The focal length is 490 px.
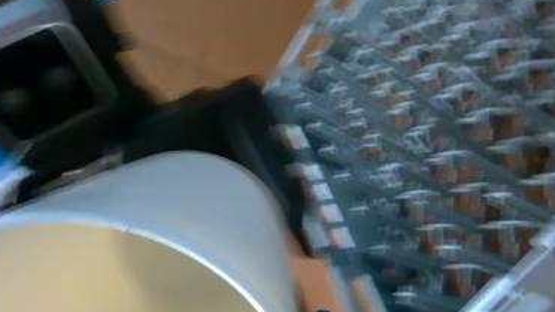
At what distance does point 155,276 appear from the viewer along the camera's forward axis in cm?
14.7

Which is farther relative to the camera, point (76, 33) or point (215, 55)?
point (215, 55)

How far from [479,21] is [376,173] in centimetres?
19.9

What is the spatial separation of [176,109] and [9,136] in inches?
2.53

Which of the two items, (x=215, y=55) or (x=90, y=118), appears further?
(x=215, y=55)

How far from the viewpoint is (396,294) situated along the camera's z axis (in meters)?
0.452

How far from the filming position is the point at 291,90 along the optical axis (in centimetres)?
71.1

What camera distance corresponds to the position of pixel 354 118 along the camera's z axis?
63.5cm

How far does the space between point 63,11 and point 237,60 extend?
0.726m

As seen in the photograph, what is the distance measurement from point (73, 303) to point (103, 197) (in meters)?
0.051

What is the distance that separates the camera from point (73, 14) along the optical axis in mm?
173

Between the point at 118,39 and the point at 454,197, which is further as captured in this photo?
the point at 454,197

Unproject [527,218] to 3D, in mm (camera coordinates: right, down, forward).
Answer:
(204, 51, 385)

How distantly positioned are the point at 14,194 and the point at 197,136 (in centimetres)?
8.0

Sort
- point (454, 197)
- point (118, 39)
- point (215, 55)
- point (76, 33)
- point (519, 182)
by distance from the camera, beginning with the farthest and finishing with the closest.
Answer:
point (215, 55) > point (454, 197) > point (519, 182) > point (118, 39) > point (76, 33)

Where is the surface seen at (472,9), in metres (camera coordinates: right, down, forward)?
(0.212, -0.159, 0.524)

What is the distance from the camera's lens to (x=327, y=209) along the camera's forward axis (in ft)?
1.772

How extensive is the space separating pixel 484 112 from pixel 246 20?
0.498 metres

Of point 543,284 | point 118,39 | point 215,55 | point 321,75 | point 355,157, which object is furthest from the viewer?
point 215,55

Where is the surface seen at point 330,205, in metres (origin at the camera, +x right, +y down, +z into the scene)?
(0.061, 0.056, 0.549)

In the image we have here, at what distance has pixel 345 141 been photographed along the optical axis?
2.054 ft

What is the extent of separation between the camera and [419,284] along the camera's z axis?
456 mm

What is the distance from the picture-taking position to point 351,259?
0.473 m
